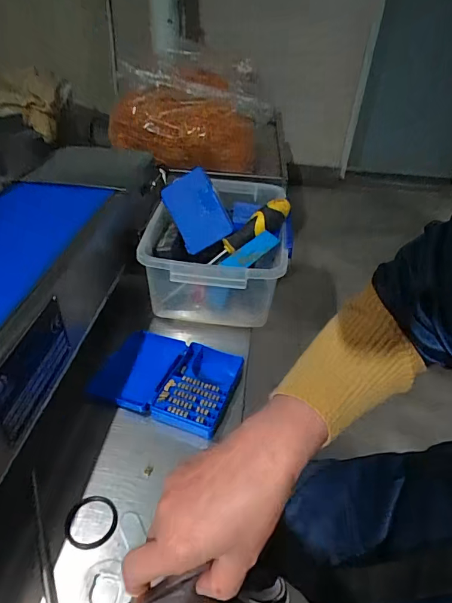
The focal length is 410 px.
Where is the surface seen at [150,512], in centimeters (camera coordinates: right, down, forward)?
(-6.4, 17.7, 34.1)

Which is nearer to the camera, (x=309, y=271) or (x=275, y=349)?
(x=275, y=349)

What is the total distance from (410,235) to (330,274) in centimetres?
54.2

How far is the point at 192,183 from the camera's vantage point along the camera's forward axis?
54.0cm

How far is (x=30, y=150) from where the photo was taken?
1.450 meters

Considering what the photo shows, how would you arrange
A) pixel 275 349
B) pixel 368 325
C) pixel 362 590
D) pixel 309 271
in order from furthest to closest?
pixel 309 271
pixel 275 349
pixel 362 590
pixel 368 325

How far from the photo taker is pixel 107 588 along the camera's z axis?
0.979 ft

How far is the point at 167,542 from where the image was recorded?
0.252 meters

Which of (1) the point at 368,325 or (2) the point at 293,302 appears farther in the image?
(2) the point at 293,302

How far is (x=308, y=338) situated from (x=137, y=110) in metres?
0.924

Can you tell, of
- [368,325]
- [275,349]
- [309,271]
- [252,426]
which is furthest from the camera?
[309,271]

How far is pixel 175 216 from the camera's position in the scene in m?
0.558

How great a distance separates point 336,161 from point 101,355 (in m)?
2.316

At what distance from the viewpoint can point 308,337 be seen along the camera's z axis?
4.815 feet

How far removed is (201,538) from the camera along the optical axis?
249 mm

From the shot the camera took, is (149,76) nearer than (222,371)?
No

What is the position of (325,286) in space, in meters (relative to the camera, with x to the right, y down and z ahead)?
(0.458, -0.070, 1.863)

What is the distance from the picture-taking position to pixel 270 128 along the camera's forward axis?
4.876 feet

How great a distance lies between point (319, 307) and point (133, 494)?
5.385 feet

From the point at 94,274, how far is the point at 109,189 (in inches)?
4.17

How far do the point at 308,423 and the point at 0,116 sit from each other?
1.498 meters

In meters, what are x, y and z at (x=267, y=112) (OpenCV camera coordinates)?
(0.135, -0.616, 1.319)

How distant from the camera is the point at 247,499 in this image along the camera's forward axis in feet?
0.834
